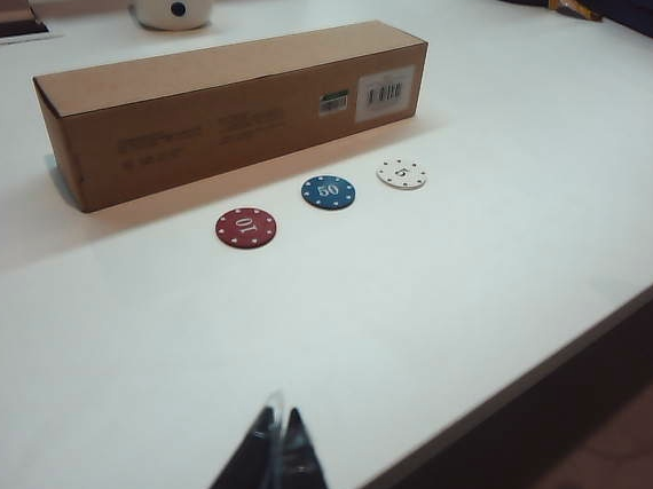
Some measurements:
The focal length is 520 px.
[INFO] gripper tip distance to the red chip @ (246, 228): 24.4 cm.
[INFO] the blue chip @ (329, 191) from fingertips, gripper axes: Right by 0.7 cm, down by 8.2 cm, forward by 27.1 cm.
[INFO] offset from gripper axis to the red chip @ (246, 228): Left by 4.6 cm, down by 8.6 cm.
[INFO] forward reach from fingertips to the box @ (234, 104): 28.7 cm.
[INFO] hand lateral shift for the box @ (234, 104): Left by 5.9 cm.
